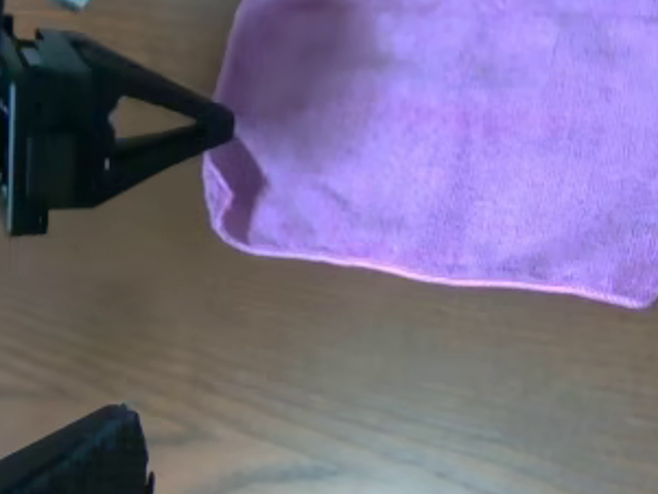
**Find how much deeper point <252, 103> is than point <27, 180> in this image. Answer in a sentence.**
Point <252, 103> sits deeper in the scene than point <27, 180>, by 13.4 centimetres.

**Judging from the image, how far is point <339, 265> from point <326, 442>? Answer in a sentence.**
The vector from point <339, 265> to point <326, 442> has a length of 8.9 centimetres.

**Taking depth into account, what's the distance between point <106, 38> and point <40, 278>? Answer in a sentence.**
The real-world distance between point <106, 38> and point <40, 278> is approximately 16.6 centimetres.

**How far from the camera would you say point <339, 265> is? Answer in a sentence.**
The distance from the camera to point <339, 265> is 38.0 centimetres.

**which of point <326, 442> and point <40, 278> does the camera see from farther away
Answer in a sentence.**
Seen from the camera, of point <326, 442> and point <40, 278> the further one is point <40, 278>.

